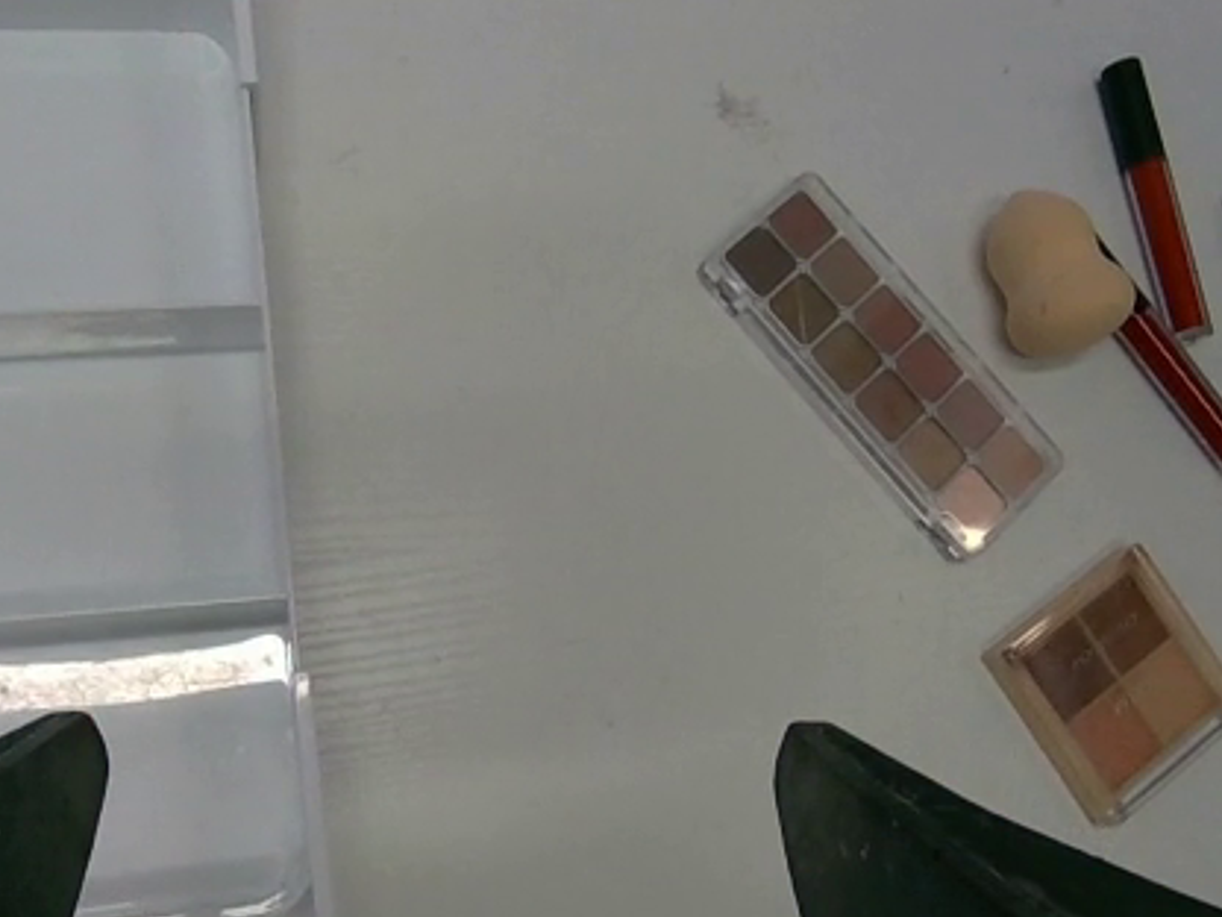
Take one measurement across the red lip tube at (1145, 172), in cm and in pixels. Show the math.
Physical span ≈ 10.2 cm
Edge pixels: (1114, 61), (1191, 336)
Span in pixels = sqrt((1191 - 1114)^2 + (336 - 61)^2) = 286 px
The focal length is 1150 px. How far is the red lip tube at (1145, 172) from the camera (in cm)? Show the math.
Distance from the camera = focal length * physical span / span in pixels = 1150 * 10.2 / 286 = 41.0 cm
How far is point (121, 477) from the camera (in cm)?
32.2
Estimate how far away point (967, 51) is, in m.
0.401
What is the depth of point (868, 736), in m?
0.355
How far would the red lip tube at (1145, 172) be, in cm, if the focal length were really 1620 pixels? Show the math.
Distance from the camera = focal length * physical span / span in pixels = 1620 * 10.2 / 286 = 57.8 cm
